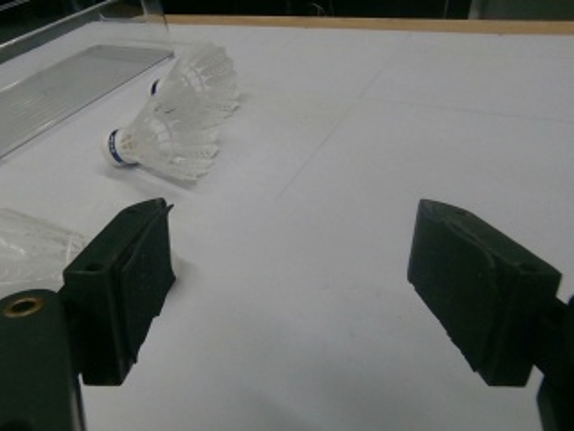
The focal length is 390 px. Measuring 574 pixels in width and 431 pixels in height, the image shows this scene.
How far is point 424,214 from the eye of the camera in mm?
96

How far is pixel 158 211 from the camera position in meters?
0.092

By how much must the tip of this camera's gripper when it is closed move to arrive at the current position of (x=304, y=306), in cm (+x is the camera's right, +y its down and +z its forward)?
(0.7, 3.4, 6.2)

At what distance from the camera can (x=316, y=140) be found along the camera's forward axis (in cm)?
27.4

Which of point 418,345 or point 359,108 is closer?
point 418,345

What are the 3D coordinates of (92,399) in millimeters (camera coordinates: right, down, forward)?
(-78, 74, 150)

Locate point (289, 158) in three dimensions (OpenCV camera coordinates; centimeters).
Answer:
(0.1, -3.8, 26.1)

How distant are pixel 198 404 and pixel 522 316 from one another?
0.391 ft

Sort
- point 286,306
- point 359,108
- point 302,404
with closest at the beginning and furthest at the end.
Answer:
point 302,404 → point 286,306 → point 359,108

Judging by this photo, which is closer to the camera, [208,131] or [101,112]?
[208,131]

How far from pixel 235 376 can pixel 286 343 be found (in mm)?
24

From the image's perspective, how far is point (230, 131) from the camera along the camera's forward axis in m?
0.295

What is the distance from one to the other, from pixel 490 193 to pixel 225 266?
0.149 metres

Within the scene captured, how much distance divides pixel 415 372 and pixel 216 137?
0.666ft

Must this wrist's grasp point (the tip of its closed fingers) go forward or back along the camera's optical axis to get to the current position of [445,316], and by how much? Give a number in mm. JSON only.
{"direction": "back", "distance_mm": 23}

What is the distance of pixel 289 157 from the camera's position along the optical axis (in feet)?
0.862

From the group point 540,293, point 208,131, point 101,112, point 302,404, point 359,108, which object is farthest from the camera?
point 101,112

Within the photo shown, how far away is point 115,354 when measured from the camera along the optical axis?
0.223 ft

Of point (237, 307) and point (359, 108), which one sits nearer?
point (237, 307)

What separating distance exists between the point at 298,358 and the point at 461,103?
0.230 meters

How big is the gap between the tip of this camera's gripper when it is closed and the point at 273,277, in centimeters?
8.0

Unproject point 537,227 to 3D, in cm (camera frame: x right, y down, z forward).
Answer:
(12.2, 0.6, 19.9)

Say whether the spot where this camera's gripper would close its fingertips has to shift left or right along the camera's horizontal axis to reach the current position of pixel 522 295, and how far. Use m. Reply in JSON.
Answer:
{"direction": "right", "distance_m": 0.040}

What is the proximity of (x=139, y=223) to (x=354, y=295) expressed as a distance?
0.386ft

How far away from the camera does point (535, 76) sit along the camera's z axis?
31.3cm

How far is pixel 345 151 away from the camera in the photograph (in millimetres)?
261

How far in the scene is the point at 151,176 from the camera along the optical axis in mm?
262
